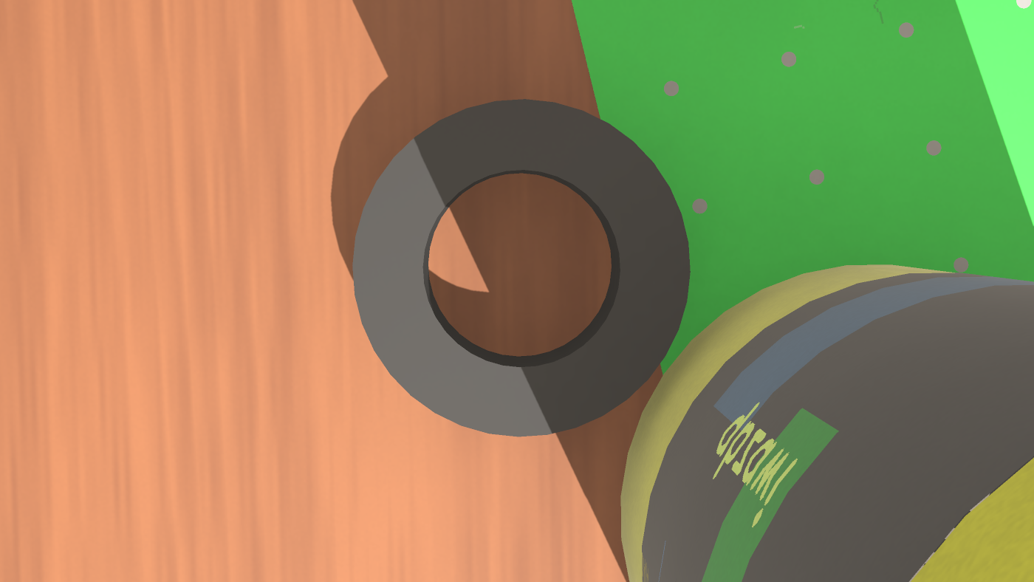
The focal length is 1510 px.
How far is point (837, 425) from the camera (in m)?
0.15
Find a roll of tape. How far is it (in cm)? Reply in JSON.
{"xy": [565, 370], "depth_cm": 24.5}
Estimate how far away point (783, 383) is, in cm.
18.6
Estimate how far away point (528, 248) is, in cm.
26.4
